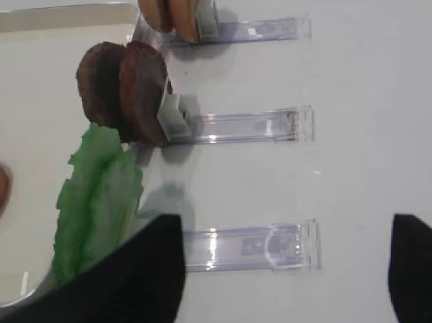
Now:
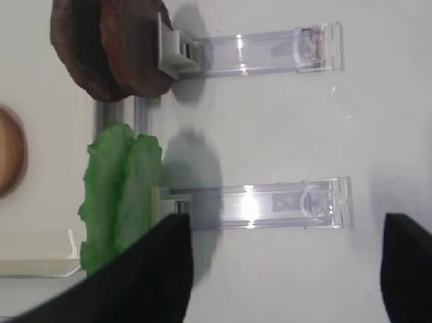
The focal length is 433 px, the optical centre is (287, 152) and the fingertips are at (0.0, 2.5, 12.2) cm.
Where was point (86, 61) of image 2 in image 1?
[100, 96]
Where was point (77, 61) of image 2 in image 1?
[93, 93]
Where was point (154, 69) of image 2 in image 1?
[154, 115]
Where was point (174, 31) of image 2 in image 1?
[175, 94]
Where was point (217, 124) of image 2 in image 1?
[198, 181]
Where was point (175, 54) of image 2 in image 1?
[173, 109]
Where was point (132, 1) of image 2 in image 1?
[148, 59]
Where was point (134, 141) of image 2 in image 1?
[113, 156]
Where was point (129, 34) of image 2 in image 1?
[142, 79]
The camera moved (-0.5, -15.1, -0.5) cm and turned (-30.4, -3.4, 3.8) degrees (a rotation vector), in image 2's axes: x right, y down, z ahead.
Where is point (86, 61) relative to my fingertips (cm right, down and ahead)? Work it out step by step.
In image 1: (100, 96)
Lens distortion: small
Corrected for the turn = (100, 96) rotated by (30.4, 3.4, -3.8) degrees = (77, -161)
Parallax in y = -161 − 61 = -222 px
Pixels from centre = -161 − 152 = -313 px
Depth = (focal length × move down − pixels from centre × move ahead) / parallax = (433 × (-15.1) − (-313) × (-0.5)) / (-222) = (-6538.3 − 156.5) / (-222) = -6694.8 / (-222) = 30.2 cm
Right of the camera ≈ -13.8 cm
Down from the camera ≈ -6.3 cm
From the fingertips = (right, down, depth) − fingertips = (-13.8, -6.3, 30.2) − (0.0, 2.5, 12.2) = (-13.8, -8.8, 18.0) cm
Would closing now pinch that exact spot? no
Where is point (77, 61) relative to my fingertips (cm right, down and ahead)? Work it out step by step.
In image 1: (93, 93)
Lens distortion: small
Corrected for the turn = (93, 93) rotated by (30.4, 3.4, -3.8) degrees = (68, -164)
Parallax in y = -164 − 61 = -225 px
Pixels from centre = -164 − 152 = -316 px
Depth = (focal length × move down − pixels from centre × move ahead) / parallax = (433 × (-15.1) − (-316) × (-0.5)) / (-225) = (-6538.3 − 158) / (-225) = -6696.3 / (-225) = 29.8 cm
Right of the camera ≈ -14.3 cm
Down from the camera ≈ -6.2 cm
From the fingertips = (right, down, depth) − fingertips = (-14.3, -6.2, 29.8) − (0.0, 2.5, 12.2) = (-14.3, -8.7, 17.6) cm
Would closing now pinch that exact spot? no
